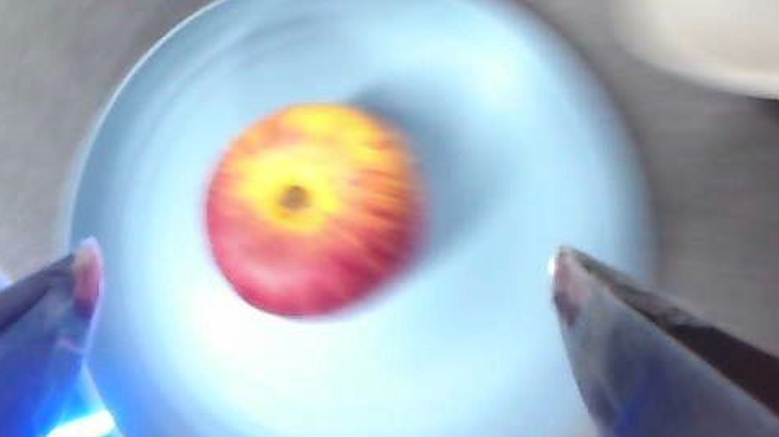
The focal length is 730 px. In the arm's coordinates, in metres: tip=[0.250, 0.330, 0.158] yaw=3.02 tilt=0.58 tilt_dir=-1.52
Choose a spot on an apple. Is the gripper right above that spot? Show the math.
Apple: pixel (313, 206)
Where the gripper would land: (355, 268)
Error right in the picture ~ -0.012 m
Error up in the picture ~ 0.018 m
Picture right, in the arm's axes = (cos(yaw), sin(yaw)) = (cos(3.02), sin(3.02)) = (-0.993, 0.121)
Picture up, in the arm's axes = (-sin(yaw), cos(yaw)) = (-0.121, -0.993)
Move = error right * picture right + error up * picture up = -0.012 * (-0.993, 0.121) + 0.018 * (-0.121, -0.993) = (0.010, -0.019) m
Goal = tip + move = (0.250, 0.330) + (0.010, -0.019) = (0.260, 0.311) m
Distance to move = sqrt(0.010**2 + (-0.019)**2) = 0.021 m
Lined up (within 0.02 m)? 0.021 >= 0.02, so no
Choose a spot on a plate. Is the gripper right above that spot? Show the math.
Plate: pixel (510, 146)
Where the gripper would land: (355, 268)
Error right in the picture ~ 0.053 m
Error up in the picture ~ 0.045 m
Picture right, in the arm's axes = (cos(yaw), sin(yaw)) = (cos(3.02), sin(3.02)) = (-0.993, 0.121)
Picture up, in the arm's axes = (-sin(yaw), cos(yaw)) = (-0.121, -0.993)
Move = error right * picture right + error up * picture up = 0.053 * (-0.993, 0.121) + 0.045 * (-0.121, -0.993) = (-0.058, -0.038) m
Goal = tip + move = (0.250, 0.330) + (-0.058, -0.038) = (0.192, 0.292) m
Distance to move = sqrt((-0.058)**2 + (-0.038)**2) = 0.069 m
Lined up (within 0.02 m)? 0.069 >= 0.02, so no
